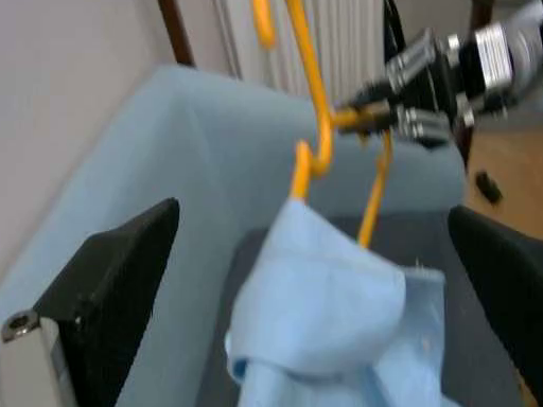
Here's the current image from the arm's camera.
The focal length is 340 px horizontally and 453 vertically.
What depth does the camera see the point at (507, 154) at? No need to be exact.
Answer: Close to 141 cm.
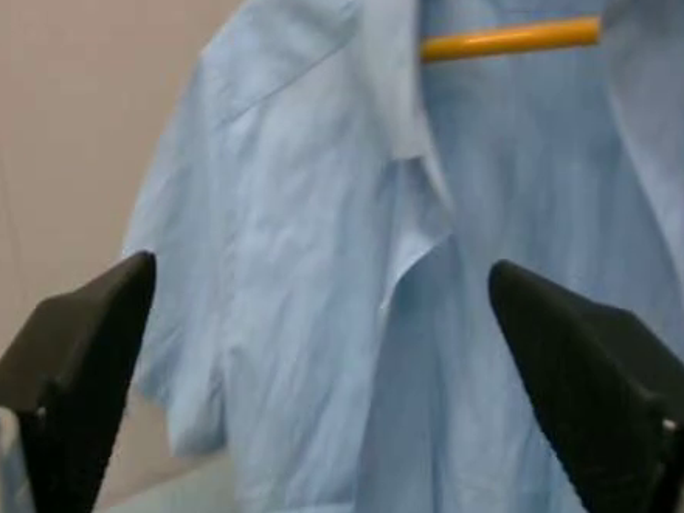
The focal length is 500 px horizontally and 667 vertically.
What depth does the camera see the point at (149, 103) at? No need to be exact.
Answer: Close to 62 cm.
